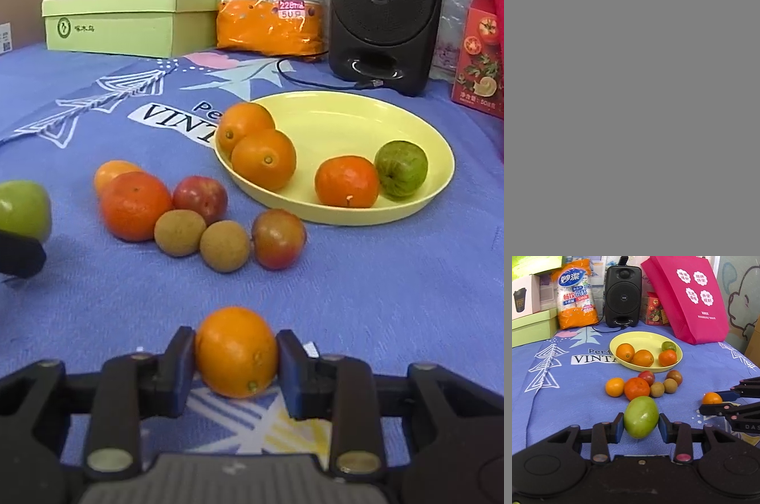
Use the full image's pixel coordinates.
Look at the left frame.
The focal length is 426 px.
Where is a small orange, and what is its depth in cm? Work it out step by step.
Pixel: (237, 350)
Edge pixels: (232, 306), (240, 398)
Apparent size = sqrt((240 - 232)**2 + (398 - 306)**2) = 92 px
True size ~ 2.9 cm
Depth = focal length * true size / apparent size = 426 * 2.9 / 92 = 13.4 cm
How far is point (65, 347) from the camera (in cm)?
17.7
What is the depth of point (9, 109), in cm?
41.0
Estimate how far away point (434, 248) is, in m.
0.235
